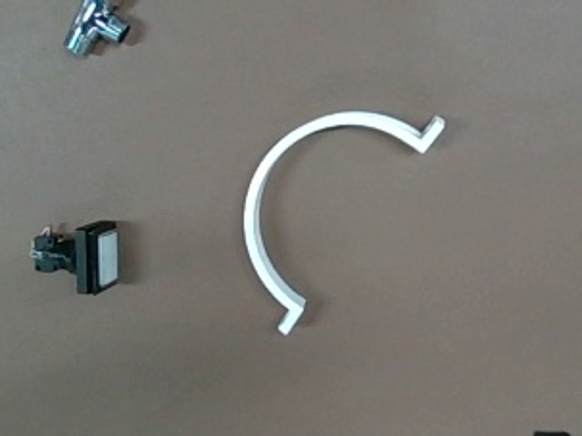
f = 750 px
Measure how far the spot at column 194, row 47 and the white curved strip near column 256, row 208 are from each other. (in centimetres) 12.7 cm
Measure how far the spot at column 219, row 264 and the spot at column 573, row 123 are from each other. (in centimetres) 28.5 cm
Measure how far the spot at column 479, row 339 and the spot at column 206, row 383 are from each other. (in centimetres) 21.5 cm
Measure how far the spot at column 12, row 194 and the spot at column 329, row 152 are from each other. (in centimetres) 24.6 cm
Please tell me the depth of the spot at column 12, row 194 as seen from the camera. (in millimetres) 591 mm
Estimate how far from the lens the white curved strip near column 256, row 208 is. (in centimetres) 56.0 cm
